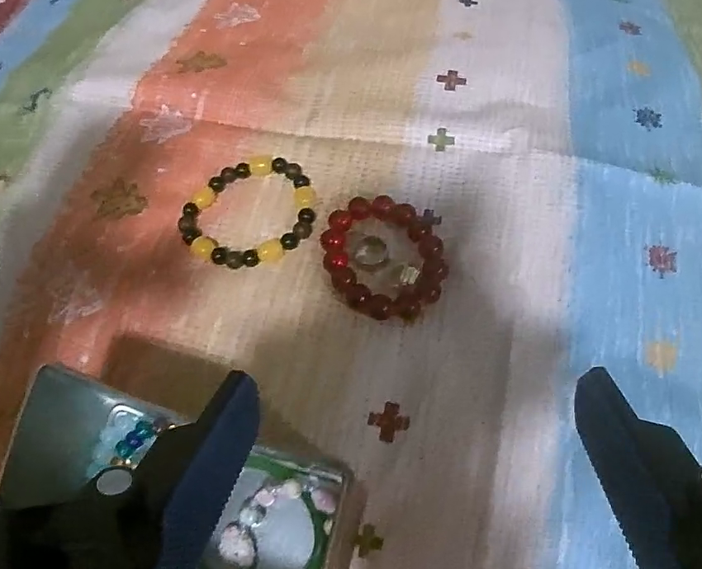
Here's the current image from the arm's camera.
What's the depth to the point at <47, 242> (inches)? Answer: 11.3 in
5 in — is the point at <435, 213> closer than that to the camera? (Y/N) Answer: N
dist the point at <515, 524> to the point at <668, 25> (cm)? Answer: 43.8 cm
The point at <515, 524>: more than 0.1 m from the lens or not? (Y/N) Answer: Y
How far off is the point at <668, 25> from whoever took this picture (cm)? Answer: 35.4 cm
